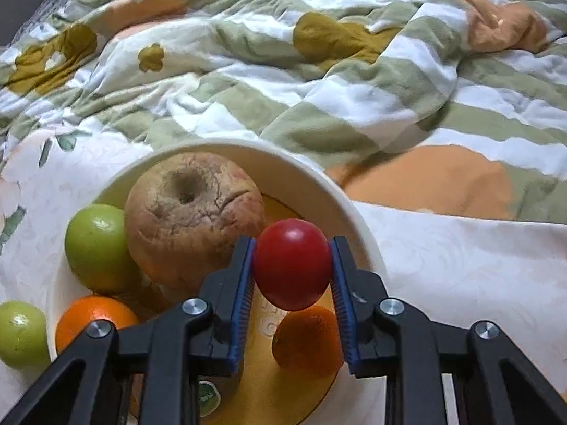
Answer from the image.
### Which direction in the image, down or up, should the red tomato at pixel x=293, y=262 be moved toward the bowl at pixel x=296, y=191?
Up

### the spot where the larger orange at pixel x=90, y=309 is: what camera-relative move (left/right, up/down, forward/back) gets the bowl at pixel x=296, y=191 there? Report lengths in m.
0.105 m left, 0.059 m down, 0.048 m back

### Compared with the larger orange at pixel x=90, y=309, is the red tomato at pixel x=293, y=262 further right or left in the photo?
Right

### Is the red tomato at pixel x=293, y=262 slimmer than 0.06 m?
Yes

### Imagine the robot picked up the bowl at pixel x=296, y=191 and placed it at the red tomato at pixel x=293, y=262. Would it have moved the object closer to the camera or farther from the camera?
Closer

